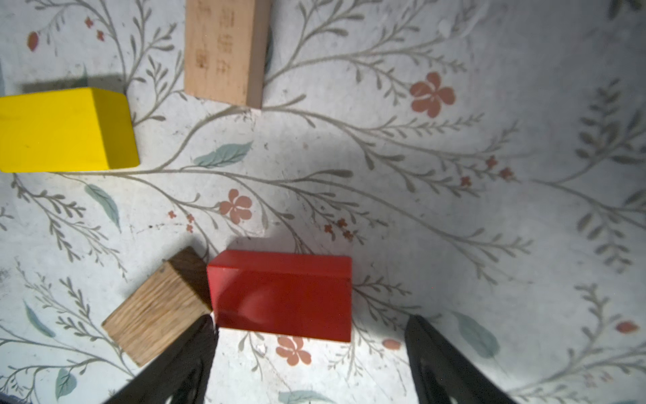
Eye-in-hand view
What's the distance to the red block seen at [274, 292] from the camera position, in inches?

3.6 in

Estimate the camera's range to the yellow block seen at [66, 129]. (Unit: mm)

91 mm

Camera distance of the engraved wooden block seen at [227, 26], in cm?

7.4 cm

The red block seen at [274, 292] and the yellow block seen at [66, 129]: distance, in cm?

10.4 cm

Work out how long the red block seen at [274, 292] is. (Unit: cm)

5.9 cm

